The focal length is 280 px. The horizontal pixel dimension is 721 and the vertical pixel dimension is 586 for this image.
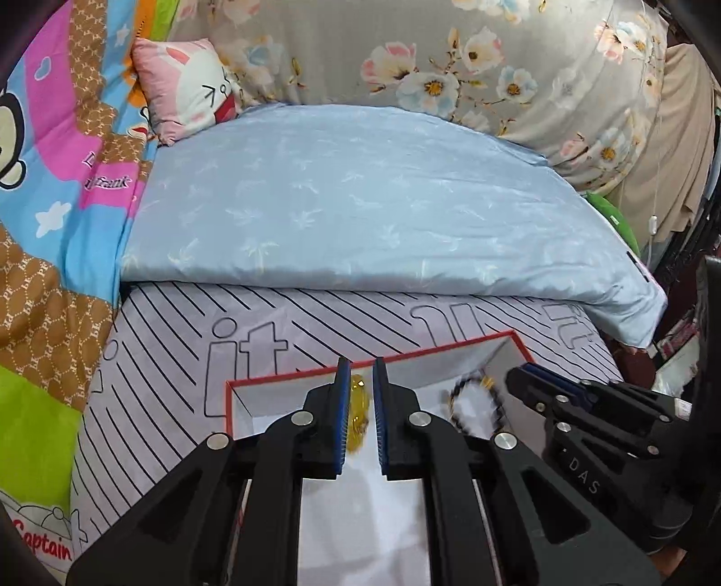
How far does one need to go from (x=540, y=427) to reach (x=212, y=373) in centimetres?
28.8

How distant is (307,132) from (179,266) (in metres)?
0.51

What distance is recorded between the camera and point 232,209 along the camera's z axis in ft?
1.07

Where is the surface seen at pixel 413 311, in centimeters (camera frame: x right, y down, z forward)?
(5.8, 2.0, 29.7)

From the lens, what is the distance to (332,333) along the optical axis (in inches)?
10.44

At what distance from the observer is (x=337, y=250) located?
29.9cm

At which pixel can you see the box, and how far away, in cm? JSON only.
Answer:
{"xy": [271, 383], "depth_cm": 16.1}

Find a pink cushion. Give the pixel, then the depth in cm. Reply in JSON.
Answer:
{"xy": [185, 86], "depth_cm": 45.7}

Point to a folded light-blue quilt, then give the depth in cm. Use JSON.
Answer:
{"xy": [361, 203], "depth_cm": 37.7}

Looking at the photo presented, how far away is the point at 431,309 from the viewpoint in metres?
0.30

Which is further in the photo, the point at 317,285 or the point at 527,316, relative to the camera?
the point at 527,316

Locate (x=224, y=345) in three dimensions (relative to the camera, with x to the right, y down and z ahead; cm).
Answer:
(-12.9, 5.0, 23.7)

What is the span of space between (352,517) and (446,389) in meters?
0.14

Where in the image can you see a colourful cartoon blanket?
[59,203]

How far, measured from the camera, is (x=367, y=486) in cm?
17.1

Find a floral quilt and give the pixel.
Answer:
(451, 59)

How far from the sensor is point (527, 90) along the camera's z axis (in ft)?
2.24

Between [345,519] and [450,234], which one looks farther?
[450,234]

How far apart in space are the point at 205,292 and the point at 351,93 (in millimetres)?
867

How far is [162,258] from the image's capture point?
0.828 feet

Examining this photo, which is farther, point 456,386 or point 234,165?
point 234,165

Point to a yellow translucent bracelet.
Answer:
(358, 406)

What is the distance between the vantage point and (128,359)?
0.657 ft
